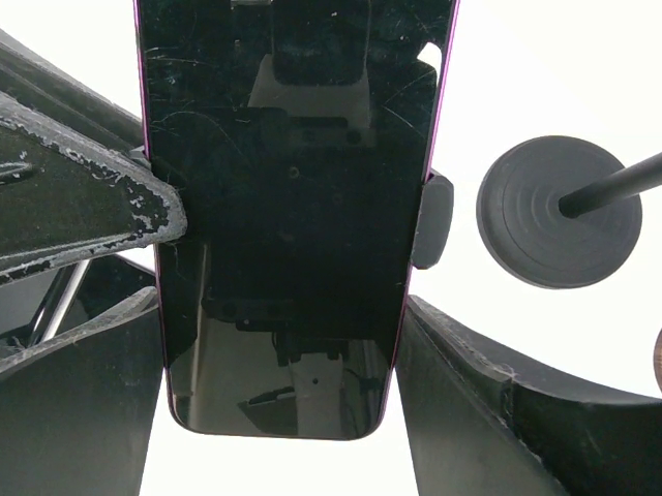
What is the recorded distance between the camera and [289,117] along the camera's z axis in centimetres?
10.5

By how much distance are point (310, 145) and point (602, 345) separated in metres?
0.32

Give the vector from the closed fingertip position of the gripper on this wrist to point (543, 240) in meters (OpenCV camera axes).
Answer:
(0.165, -0.023, 0.179)

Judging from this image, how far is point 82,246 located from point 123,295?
0.24m

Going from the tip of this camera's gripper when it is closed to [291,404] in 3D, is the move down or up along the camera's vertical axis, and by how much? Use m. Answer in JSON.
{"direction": "down", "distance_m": 0.030}

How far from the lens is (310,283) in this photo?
0.12m

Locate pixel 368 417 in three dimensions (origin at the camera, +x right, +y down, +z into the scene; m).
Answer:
(0.005, 0.025, 0.066)

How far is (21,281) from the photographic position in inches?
12.46

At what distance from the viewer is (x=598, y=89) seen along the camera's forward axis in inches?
14.12

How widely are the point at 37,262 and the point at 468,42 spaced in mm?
356

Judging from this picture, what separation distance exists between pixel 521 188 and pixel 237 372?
0.892 ft

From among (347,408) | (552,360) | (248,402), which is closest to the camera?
(347,408)

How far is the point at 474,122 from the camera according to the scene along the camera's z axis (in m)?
0.35

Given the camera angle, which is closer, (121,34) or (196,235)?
(196,235)

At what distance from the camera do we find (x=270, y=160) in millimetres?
109

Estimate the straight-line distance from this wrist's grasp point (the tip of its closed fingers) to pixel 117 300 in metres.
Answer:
0.22

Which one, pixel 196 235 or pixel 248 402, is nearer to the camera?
pixel 196 235

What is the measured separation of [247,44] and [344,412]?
82mm

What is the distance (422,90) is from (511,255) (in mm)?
254

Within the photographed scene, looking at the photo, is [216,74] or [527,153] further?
[527,153]

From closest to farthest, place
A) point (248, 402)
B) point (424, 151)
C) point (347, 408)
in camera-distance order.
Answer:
point (347, 408) < point (424, 151) < point (248, 402)

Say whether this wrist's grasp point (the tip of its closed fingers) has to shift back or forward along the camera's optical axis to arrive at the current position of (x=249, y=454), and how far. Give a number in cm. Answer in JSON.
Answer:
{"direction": "forward", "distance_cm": 17.0}

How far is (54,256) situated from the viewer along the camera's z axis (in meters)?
0.10

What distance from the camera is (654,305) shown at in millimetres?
341

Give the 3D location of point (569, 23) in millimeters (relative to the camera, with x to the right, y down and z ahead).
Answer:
(185, -176, 364)

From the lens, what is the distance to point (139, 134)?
0.12m

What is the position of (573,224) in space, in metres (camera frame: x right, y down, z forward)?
(0.169, -0.016, 0.328)
